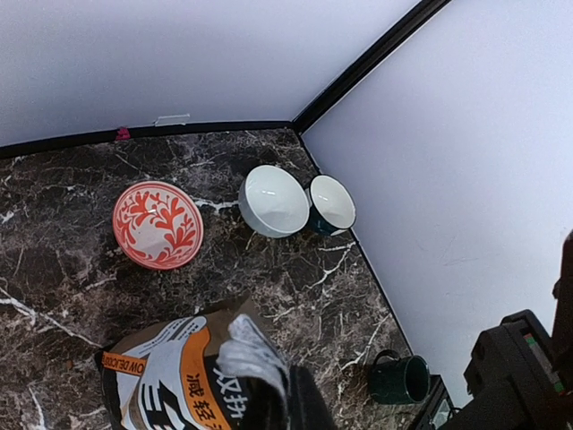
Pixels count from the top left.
How far is the white bowl at (x=273, y=203) from my fingertips (centimetres)?
=> 42.2
Along the line the hand is pointing, how far ahead of the fingertips does the red-patterned bowl at (x=158, y=223) lie (centimetres)?
=> 28.7
Sideways adjustment for the red-patterned bowl at (x=158, y=223) (centimetres)? Positive means right.
=> -16.4
